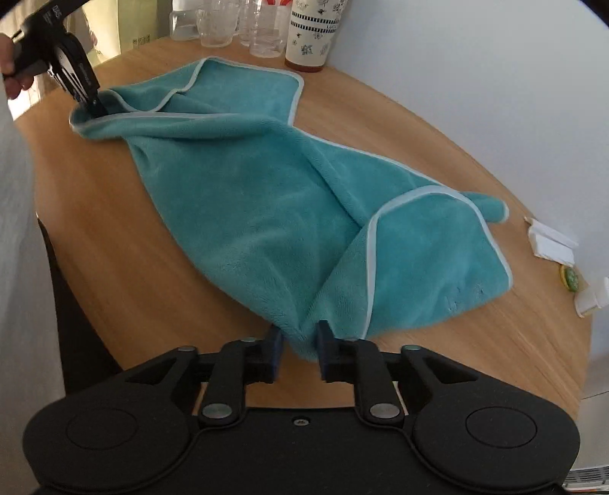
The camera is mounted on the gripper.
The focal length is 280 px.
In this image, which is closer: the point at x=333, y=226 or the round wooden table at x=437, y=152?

point at x=333, y=226

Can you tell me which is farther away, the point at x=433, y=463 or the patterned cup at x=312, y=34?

patterned cup at x=312, y=34

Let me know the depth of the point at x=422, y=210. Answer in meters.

0.237

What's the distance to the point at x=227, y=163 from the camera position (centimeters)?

24.5

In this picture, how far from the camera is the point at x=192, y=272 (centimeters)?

21.3

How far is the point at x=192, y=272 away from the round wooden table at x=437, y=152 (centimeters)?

34.0

